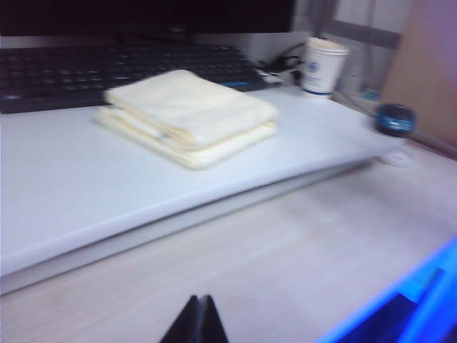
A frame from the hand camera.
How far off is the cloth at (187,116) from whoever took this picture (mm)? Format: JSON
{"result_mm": 386}
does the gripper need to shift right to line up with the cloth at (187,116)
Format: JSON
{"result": false}
